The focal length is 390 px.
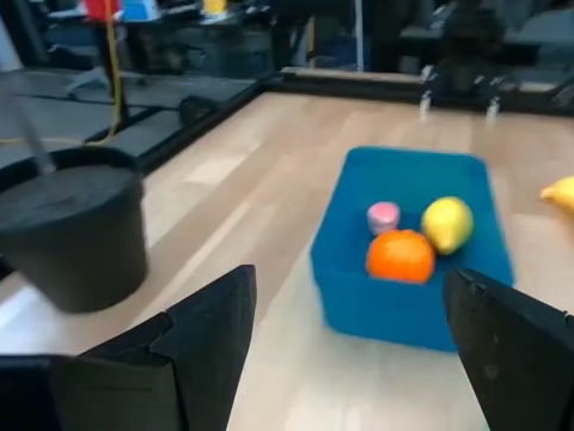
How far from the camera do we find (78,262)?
27.6cm

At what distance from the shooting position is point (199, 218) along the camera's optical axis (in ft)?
1.364

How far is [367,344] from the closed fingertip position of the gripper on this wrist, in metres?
0.180

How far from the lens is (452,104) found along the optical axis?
0.637 meters

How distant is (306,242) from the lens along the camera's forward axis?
1.209ft

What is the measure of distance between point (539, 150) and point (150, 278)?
0.505 m

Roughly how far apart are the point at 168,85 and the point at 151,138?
4.487ft

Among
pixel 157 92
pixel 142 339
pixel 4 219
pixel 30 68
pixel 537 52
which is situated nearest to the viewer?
pixel 142 339

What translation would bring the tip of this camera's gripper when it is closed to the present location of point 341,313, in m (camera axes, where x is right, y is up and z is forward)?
(0.021, -0.046, 0.153)

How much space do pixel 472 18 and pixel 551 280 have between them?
1.423ft

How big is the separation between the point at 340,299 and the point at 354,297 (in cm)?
1.1

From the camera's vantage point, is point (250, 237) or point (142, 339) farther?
point (250, 237)

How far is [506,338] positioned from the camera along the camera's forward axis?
69 mm

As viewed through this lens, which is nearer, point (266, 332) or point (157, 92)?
point (266, 332)

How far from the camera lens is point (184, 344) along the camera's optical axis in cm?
6.3

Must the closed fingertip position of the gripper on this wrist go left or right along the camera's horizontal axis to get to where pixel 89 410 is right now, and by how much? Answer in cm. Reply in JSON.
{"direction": "left", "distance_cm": 3.7}

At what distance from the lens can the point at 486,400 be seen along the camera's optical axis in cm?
7.6

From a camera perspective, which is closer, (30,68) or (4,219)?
(4,219)

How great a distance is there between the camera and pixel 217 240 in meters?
0.381

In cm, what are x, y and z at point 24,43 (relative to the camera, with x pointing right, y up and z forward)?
(-262.6, 171.9, 401.6)

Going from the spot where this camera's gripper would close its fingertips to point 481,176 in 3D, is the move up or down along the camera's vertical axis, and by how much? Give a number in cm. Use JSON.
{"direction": "up", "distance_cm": 5.6}

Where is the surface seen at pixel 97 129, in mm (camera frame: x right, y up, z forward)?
(-1461, 659, 3069)

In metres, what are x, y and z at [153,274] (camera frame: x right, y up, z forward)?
(-0.116, -0.052, 0.345)

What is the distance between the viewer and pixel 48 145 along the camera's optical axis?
2.878 meters

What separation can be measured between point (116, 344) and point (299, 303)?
0.821 ft

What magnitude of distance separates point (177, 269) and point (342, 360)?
0.169 meters

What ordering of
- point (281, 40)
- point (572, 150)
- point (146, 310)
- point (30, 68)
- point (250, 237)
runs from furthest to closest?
point (30, 68)
point (281, 40)
point (572, 150)
point (250, 237)
point (146, 310)
